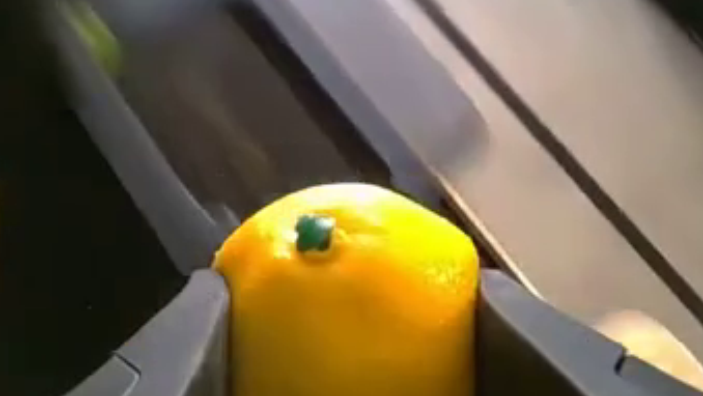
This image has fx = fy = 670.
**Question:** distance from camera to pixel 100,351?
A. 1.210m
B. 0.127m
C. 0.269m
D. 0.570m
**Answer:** C

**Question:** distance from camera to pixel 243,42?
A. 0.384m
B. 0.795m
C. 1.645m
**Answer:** A

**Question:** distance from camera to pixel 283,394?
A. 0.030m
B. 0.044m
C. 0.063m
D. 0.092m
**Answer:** D

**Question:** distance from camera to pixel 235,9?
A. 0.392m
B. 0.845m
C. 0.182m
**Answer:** A

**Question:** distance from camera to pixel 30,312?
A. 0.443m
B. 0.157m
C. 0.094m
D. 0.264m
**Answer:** D

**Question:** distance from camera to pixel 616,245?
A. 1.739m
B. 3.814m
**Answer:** A

